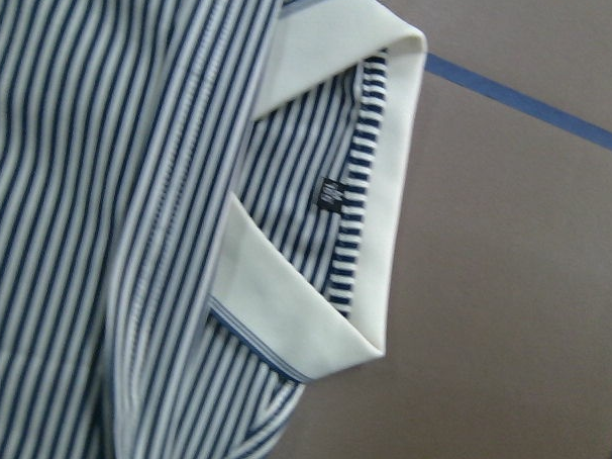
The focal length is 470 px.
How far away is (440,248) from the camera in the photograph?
0.245 meters

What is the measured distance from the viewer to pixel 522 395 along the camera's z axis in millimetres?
255

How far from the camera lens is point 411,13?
0.243 m

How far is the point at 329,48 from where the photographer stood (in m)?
0.224

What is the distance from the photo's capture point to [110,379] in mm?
197

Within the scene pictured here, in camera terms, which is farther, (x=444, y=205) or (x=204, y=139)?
(x=444, y=205)

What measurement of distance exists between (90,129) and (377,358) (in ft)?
0.541

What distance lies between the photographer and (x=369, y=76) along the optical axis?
230mm

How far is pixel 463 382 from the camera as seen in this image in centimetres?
24.6

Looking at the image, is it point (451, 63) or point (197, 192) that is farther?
point (451, 63)

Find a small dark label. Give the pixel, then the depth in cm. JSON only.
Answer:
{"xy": [331, 195], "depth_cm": 22.7}

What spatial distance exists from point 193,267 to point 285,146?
0.071 meters

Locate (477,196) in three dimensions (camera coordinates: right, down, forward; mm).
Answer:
(93, -18, 251)

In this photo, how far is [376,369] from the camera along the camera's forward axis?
23.4 centimetres

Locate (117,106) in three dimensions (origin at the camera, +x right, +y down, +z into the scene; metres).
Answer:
(-0.081, -0.053, 0.201)

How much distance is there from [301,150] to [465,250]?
10.3 centimetres

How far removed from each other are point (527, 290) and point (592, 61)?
0.466 ft

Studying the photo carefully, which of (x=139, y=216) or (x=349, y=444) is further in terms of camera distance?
(x=349, y=444)
